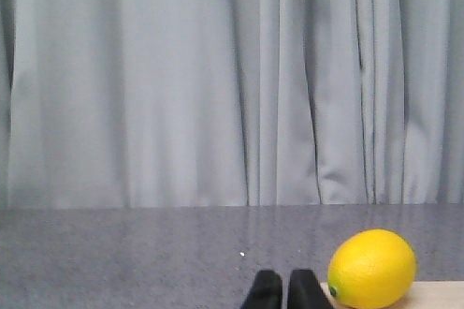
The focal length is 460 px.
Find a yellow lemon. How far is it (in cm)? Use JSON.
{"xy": [371, 274], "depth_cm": 38.2}
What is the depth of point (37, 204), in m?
0.724
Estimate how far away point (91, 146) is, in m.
0.714
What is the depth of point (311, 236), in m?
0.637
